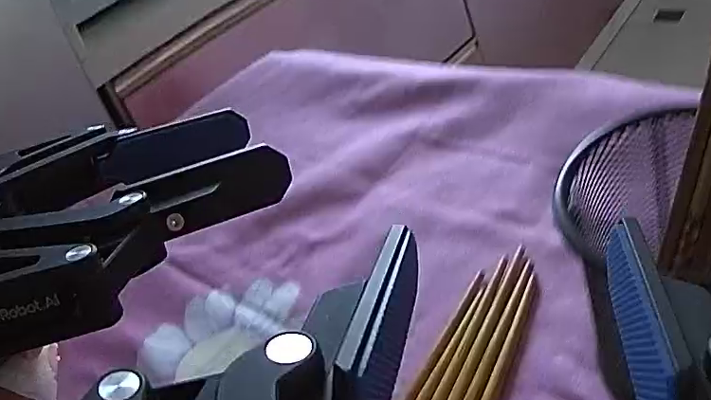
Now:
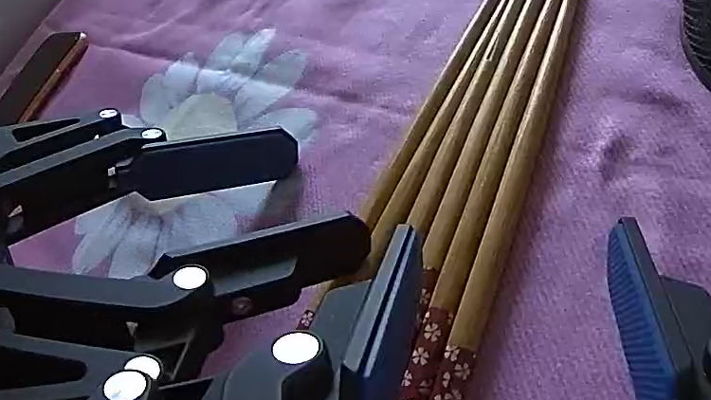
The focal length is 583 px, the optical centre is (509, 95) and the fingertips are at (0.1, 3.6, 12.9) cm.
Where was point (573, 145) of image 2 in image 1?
out of view
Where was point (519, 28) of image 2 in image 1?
[485, 327]
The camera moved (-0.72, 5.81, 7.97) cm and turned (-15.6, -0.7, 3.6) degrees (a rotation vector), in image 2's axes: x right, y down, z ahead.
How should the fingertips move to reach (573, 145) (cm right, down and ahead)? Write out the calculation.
Match in image 1: out of view, so can't triangulate
Depth by eye: about 15.6 cm
Right of the camera = (x - centre x) * depth / focal length = (573 - 509) * 15.6 / 583 = 1.7 cm
Down from the camera = (y - centre y) * depth / focal length = (145 - 95) * 15.6 / 583 = 1.3 cm
From the fingertips = (right, down, depth) - fingertips = (1.7, 1.3, 15.6) - (0.1, 3.6, 12.9) = (1.6, -2.3, 2.7) cm
If I closed now, would that point be between the fingertips? no
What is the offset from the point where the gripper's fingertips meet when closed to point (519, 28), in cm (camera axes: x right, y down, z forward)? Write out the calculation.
Match in image 1: (485, 327)
Lens distortion: too large to triangulate
Depth by eye: about 18.9 cm
Right of the camera = (x - centre x) * depth / focal length = (519 - 509) * 18.9 / 583 = 0.3 cm
Down from the camera = (y - centre y) * depth / focal length = (28 - 95) * 18.9 / 583 = -2.2 cm
From the fingertips = (right, down, depth) - fingertips = (0.3, -2.2, 18.9) - (0.1, 3.6, 12.9) = (0.2, -5.8, 6.0) cm
If I closed now, would that point be between the fingertips? no
